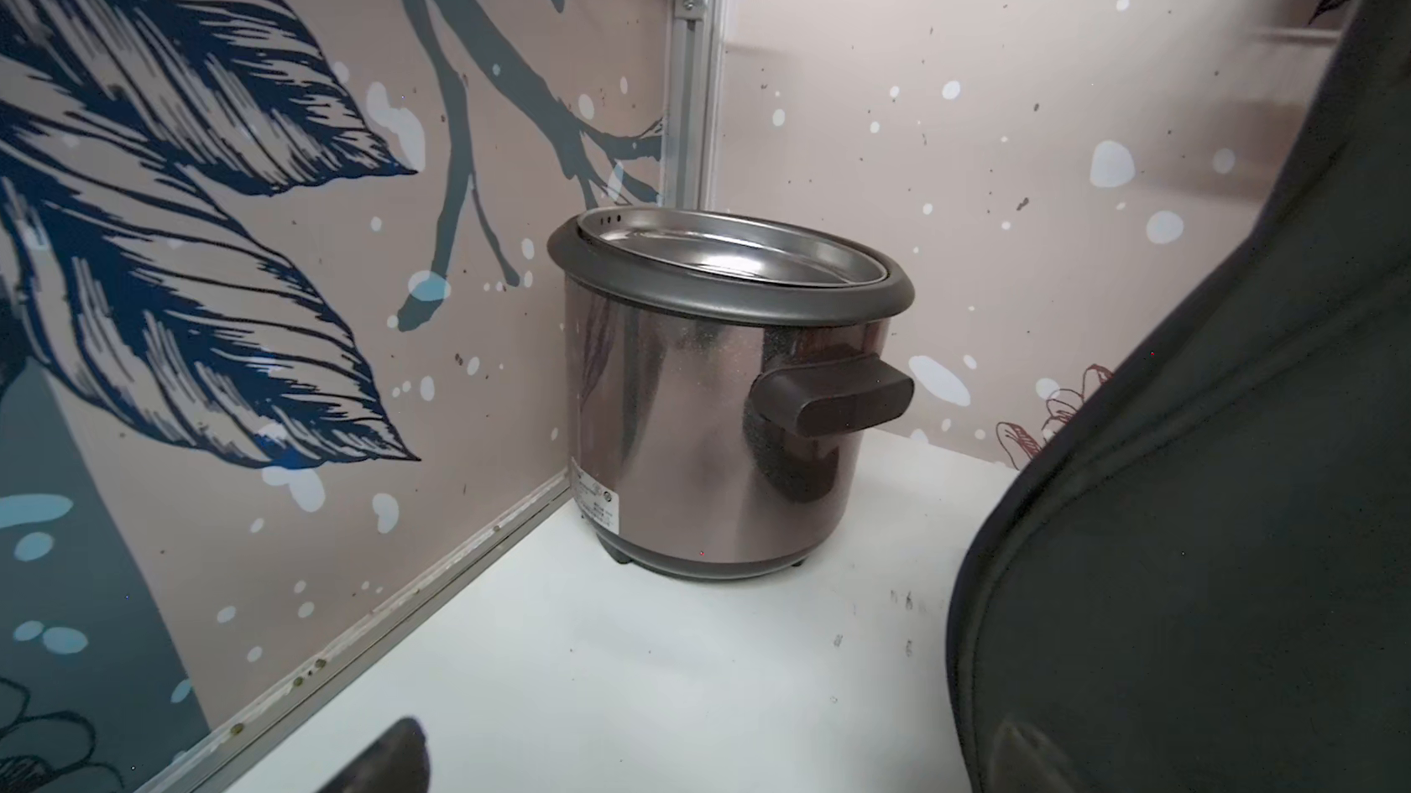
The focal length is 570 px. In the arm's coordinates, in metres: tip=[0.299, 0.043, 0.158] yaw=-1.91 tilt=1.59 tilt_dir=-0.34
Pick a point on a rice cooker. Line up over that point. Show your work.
Rice cooker: pixel (692, 417)
Spot straight below the gripper: below the image
Error right in the image ≈ -0.003 m
Error up in the image ≈ 0.181 m
Image right, in the arm's axes = (cos(yaw), sin(yaw)) = (cos(-1.91), sin(-1.91)) = (-0.333, -0.943)
Image up, in the arm's axes = (-sin(yaw), cos(yaw)) = (0.943, -0.333)
Move = error right * image right + error up * image up = -0.003 * (-0.333, -0.943) + 0.181 * (0.943, -0.333) = (0.172, -0.057) m
Goal = tip + move = (0.299, 0.043) + (0.172, -0.057) = (0.471, -0.014) m
Length of the move = sqrt(0.172^2 + (-0.057)^2) = 0.181 m
Already lined up (within 0.02 m)? 0.181 >= 0.02, so no
